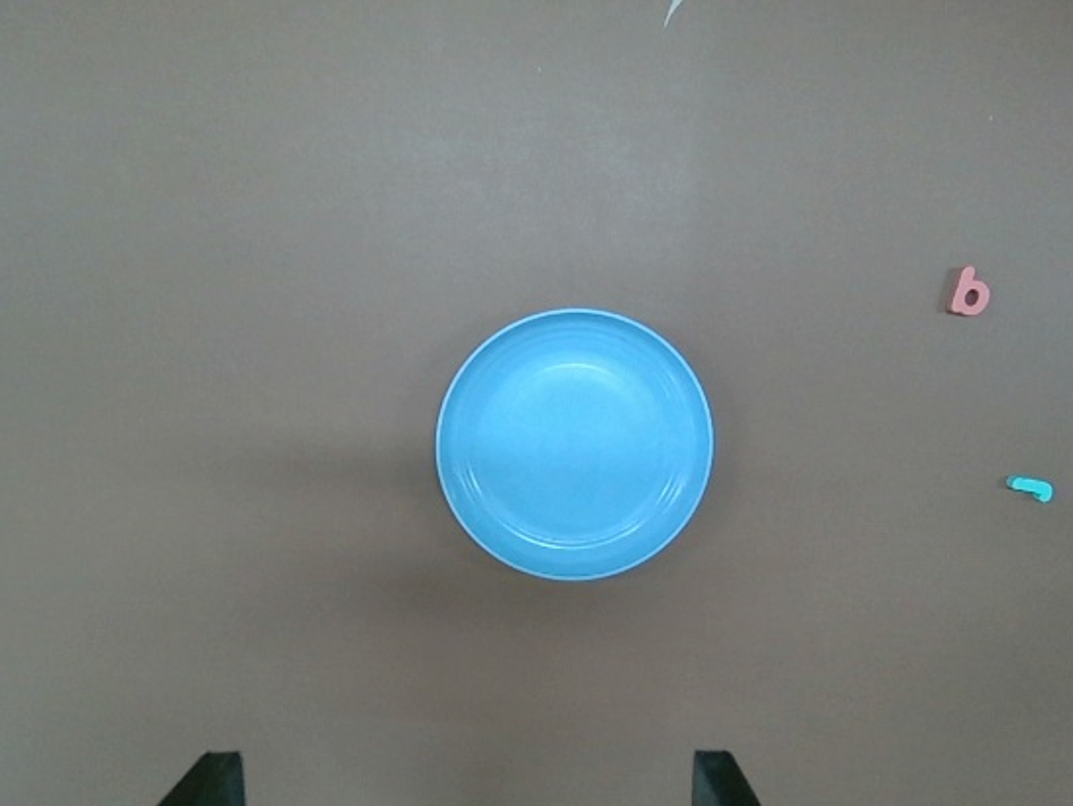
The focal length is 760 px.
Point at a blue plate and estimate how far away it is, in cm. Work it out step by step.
Position in the image: (574, 445)
Endpoints: (435, 445), (714, 445)
Size in pixels = 714 - 435 = 279 px
Real size: about 19.9 cm
Distance = focal length * real size / size in pixels = 760 * 19.9 / 279 = 54.2 cm
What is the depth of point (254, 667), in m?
0.61
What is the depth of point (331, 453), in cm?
56.8
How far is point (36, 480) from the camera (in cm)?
57.0
